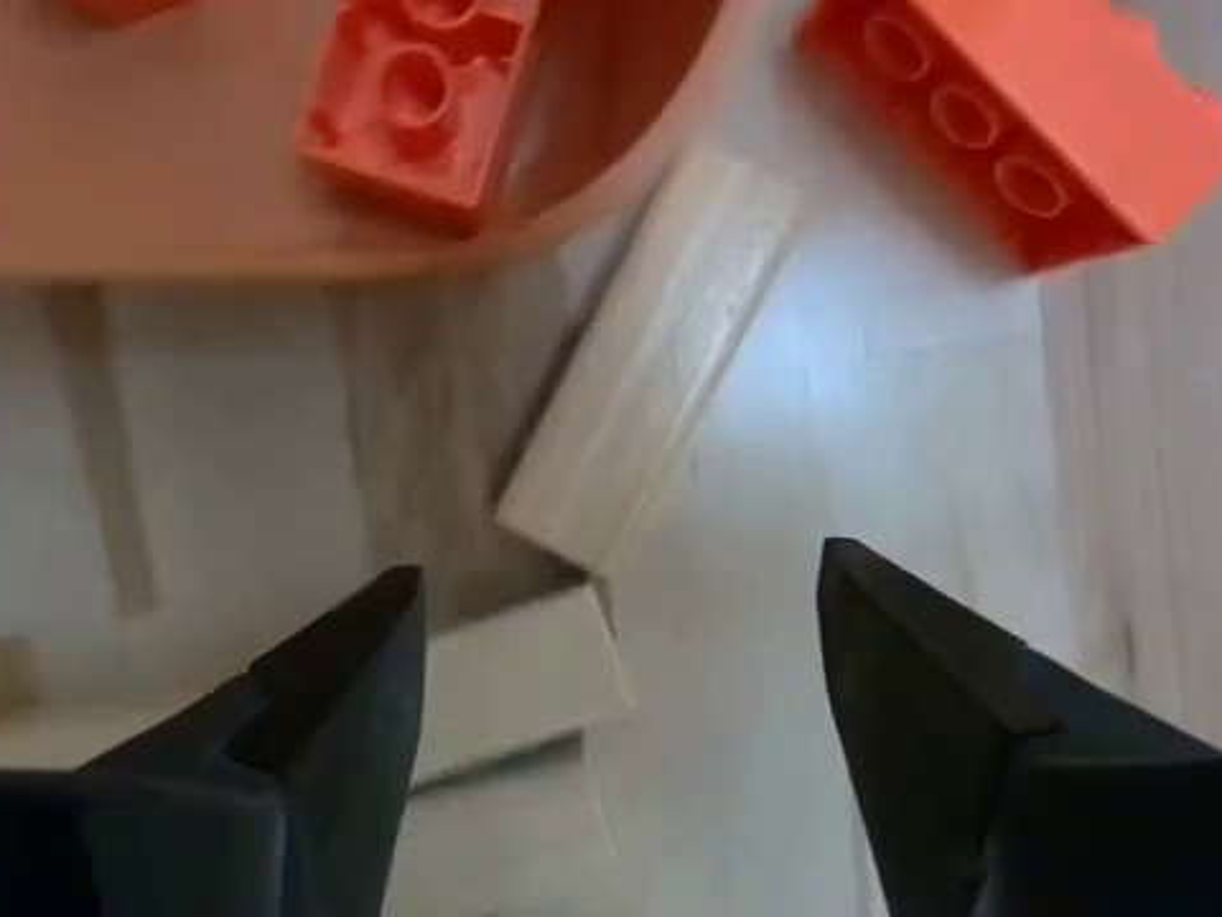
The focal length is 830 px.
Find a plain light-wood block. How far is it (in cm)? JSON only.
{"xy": [716, 227], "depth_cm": 14.6}
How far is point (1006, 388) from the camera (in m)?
0.154
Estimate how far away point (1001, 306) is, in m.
0.153
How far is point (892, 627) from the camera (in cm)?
8.6
